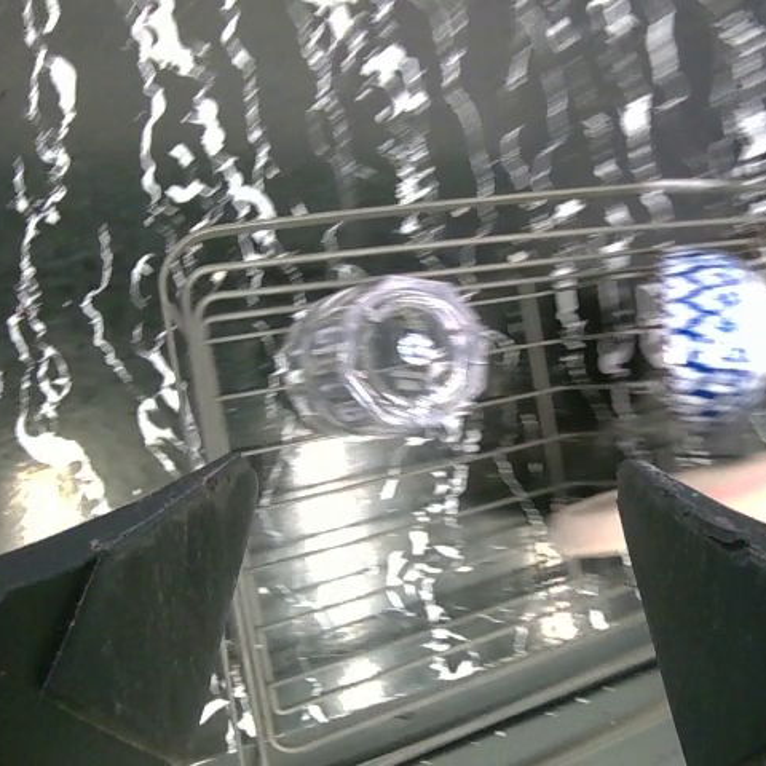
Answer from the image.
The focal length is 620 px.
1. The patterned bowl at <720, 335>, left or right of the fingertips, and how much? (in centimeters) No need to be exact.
14 cm to the right or so.
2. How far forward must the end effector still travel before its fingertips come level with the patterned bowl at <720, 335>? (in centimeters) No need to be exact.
Roughly 15 cm.
